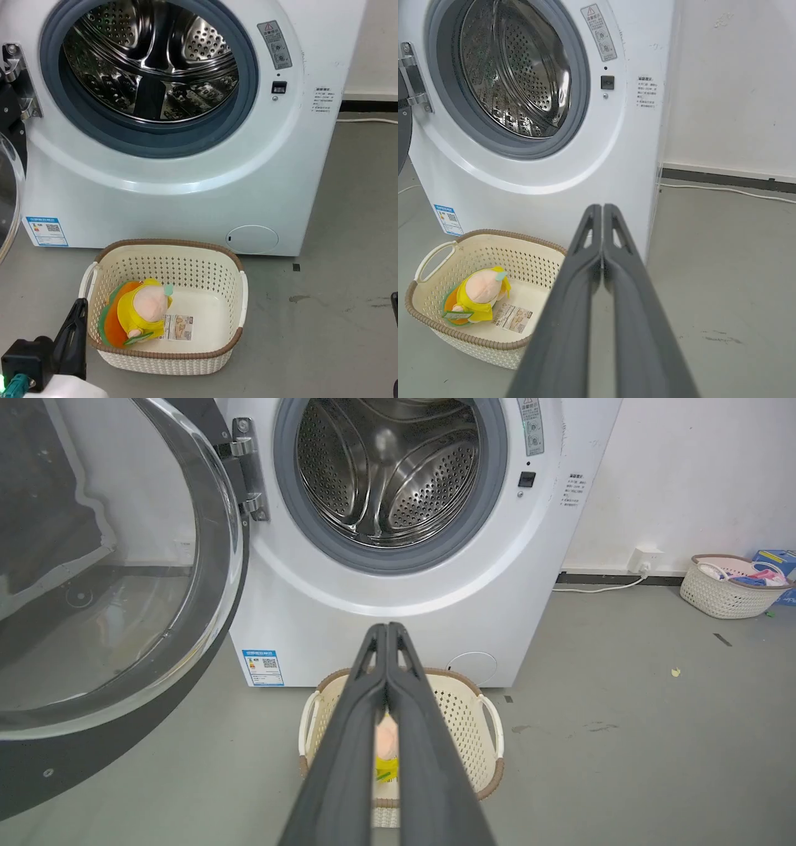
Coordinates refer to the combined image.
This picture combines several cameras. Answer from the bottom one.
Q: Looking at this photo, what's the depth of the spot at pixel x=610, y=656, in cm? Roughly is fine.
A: 85 cm
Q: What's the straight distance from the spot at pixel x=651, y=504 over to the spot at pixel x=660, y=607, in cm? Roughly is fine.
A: 37 cm
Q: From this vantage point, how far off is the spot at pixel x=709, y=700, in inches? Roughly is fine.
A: 29 in
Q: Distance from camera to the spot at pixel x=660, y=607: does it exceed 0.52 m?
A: yes
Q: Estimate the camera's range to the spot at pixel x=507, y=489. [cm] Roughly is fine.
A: 46 cm
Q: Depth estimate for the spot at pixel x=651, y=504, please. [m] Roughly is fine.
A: 1.00 m
